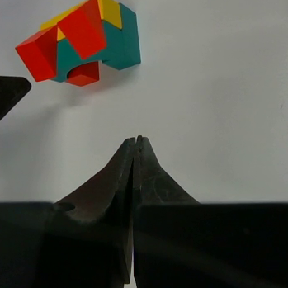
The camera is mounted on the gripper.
[INFO] the tower seen at (83,40) L-R distance from jaws (centimetres; count right as positive): -4.4
[INFO] gripper advance to level with the tower seen at (83,40) (centimetres): 11.7
